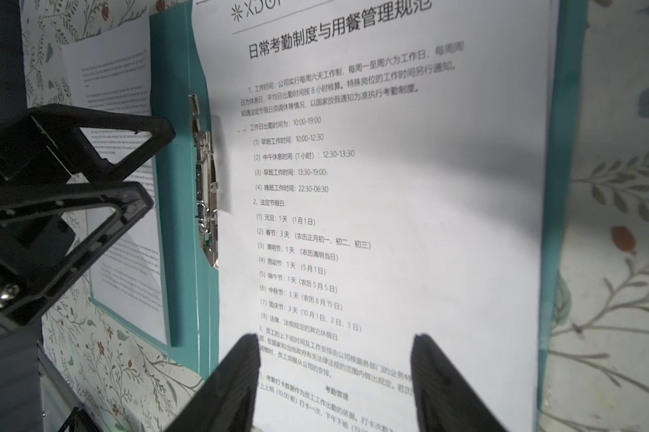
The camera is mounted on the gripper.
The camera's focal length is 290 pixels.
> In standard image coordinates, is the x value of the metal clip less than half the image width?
yes
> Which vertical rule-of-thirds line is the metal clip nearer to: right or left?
left
